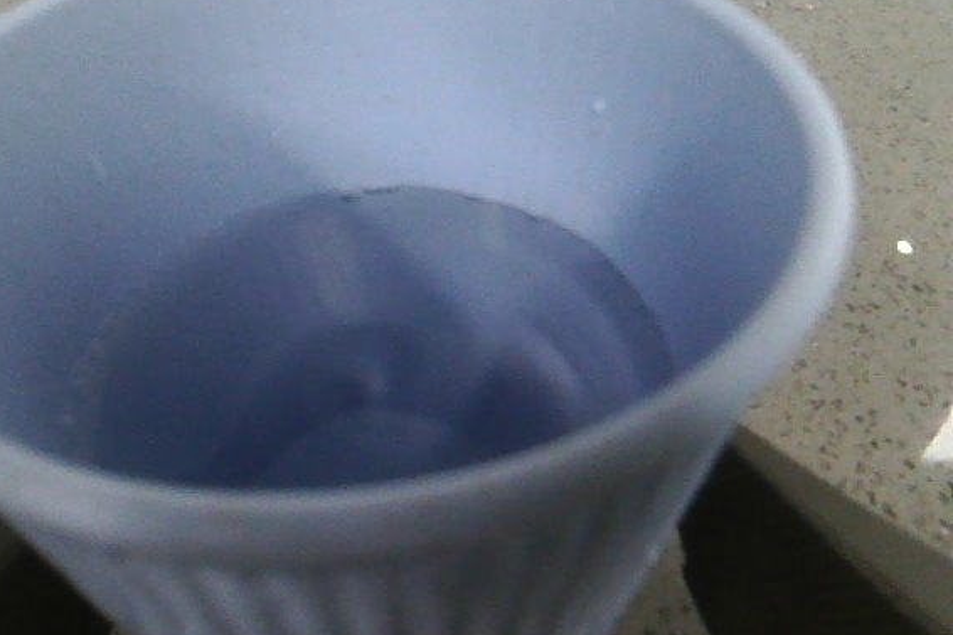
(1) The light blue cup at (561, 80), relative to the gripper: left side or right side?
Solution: right
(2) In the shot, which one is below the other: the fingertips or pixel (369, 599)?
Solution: pixel (369, 599)
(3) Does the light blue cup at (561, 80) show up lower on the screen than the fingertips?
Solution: no
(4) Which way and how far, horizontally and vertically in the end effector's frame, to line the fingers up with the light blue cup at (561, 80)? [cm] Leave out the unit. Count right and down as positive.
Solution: (1.8, -5.4)
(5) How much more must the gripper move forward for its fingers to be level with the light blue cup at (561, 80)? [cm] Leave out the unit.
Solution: 1.3
